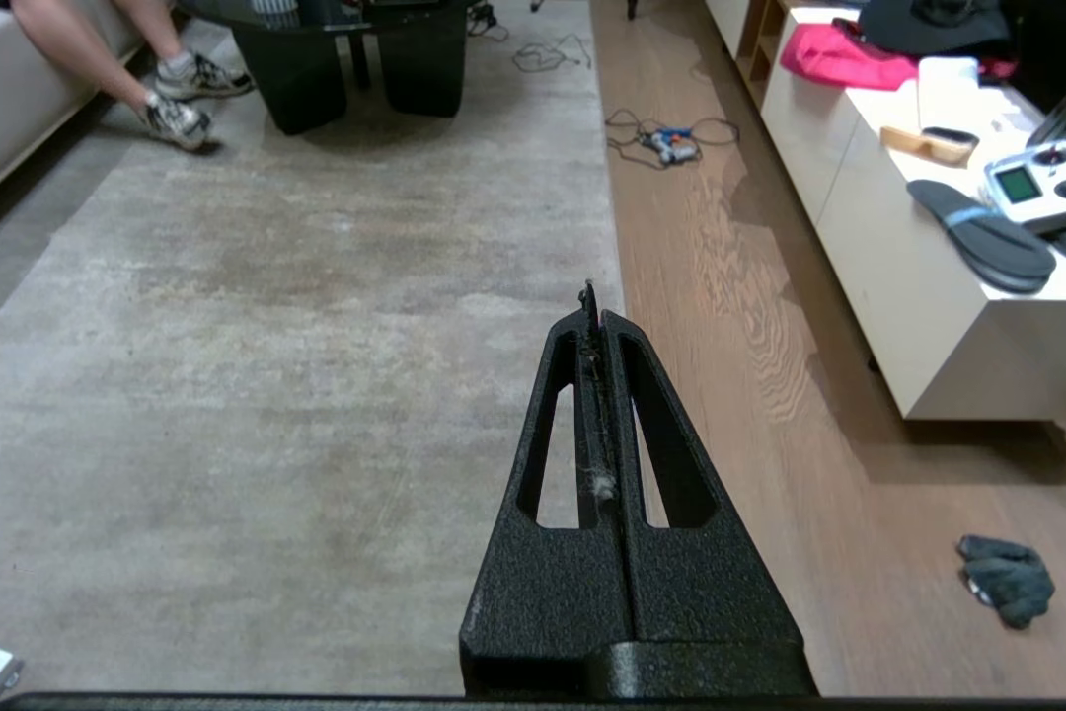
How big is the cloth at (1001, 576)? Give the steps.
Actual size ≈ 11.5 cm
Endpoints: (980, 601), (1028, 547)
Size in pixels = √((1028 − 980)² + (601 − 547)²) = 72 px
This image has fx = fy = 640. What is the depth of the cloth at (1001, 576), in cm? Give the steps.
Depth = focal length × actual size ÷ size in pixels = 640 × 11.5 ÷ 72 = 102.2 cm
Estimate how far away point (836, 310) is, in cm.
149.2
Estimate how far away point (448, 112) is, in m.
2.037
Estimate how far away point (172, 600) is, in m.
1.014
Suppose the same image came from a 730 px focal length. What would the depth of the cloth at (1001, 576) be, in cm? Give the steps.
Depth = focal length × actual size ÷ size in pixels = 730 × 11.5 ÷ 72 = 116.6 cm
